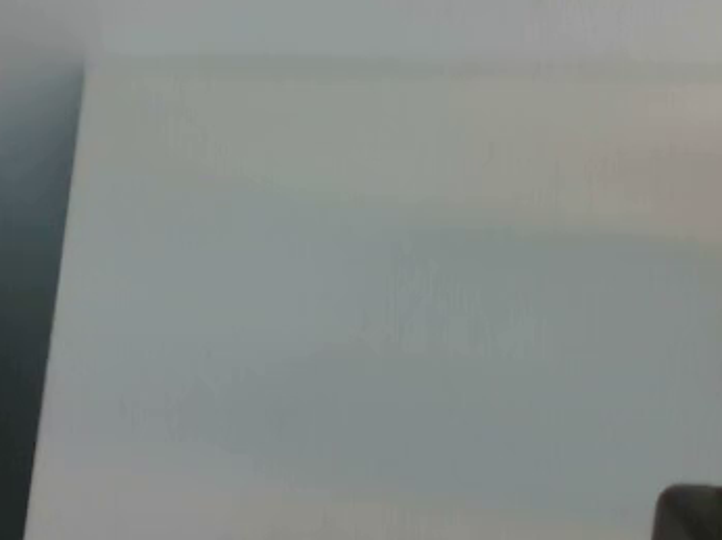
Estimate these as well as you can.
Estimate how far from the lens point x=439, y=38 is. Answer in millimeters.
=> 623
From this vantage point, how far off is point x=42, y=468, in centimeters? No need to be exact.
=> 44
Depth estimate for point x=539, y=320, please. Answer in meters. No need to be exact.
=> 0.53
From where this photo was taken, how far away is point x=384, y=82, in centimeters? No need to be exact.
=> 64
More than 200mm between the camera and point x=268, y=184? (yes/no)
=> Yes.
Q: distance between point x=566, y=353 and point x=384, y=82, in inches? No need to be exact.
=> 8
